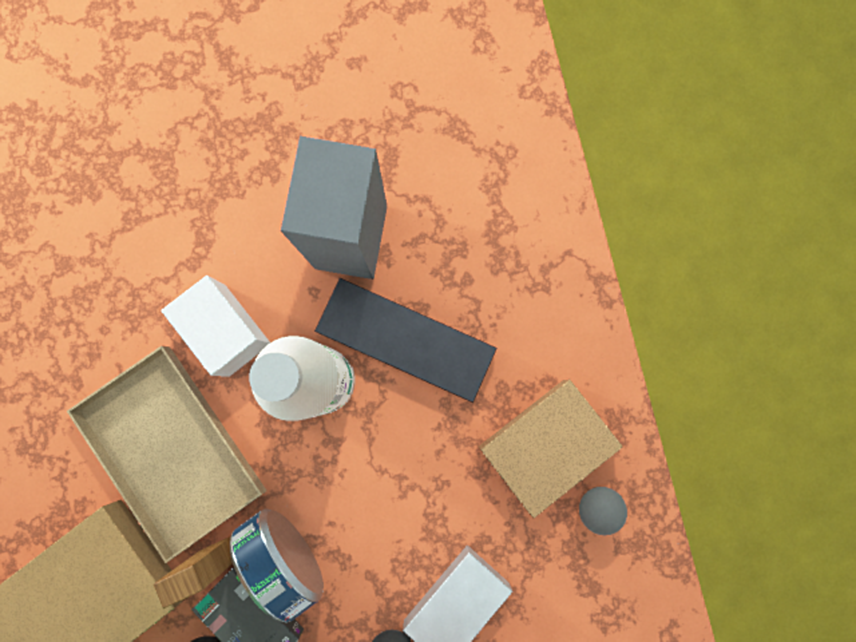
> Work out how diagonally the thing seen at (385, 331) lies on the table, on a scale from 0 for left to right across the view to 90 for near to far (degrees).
24
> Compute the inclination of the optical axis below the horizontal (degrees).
84
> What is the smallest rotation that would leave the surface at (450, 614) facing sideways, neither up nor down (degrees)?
90
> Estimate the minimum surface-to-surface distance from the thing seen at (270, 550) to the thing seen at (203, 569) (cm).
1.5
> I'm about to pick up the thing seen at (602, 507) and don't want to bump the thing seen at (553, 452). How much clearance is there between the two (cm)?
1.3
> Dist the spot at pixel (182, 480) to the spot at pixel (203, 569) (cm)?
10.8
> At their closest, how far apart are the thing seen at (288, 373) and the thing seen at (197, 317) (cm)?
2.8
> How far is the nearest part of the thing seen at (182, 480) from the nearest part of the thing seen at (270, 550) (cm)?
1.6
